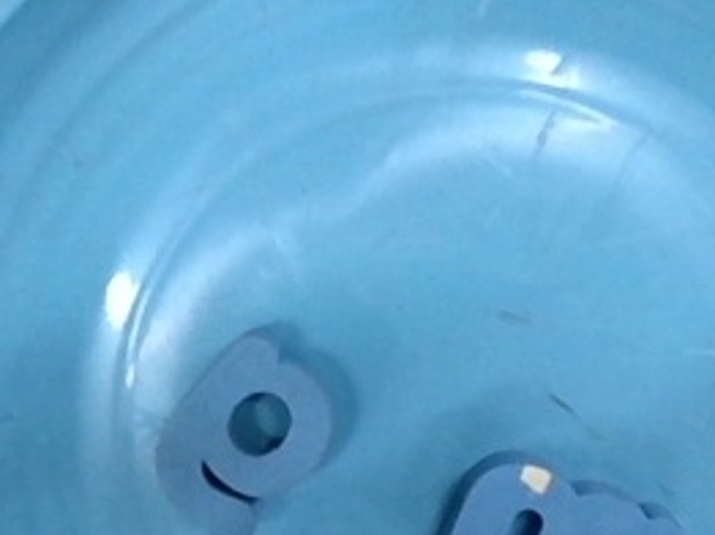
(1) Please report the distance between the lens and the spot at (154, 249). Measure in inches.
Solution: 7.2 in
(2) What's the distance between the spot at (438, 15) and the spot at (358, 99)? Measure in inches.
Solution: 0.7 in
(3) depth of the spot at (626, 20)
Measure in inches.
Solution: 6.7 in
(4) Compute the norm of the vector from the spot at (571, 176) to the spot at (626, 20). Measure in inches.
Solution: 1.0 in
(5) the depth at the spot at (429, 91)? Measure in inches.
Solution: 6.9 in
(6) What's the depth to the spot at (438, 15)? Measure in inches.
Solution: 6.8 in
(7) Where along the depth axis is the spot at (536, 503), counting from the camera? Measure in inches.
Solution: 6.9 in
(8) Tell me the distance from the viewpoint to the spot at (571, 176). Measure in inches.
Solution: 6.9 in
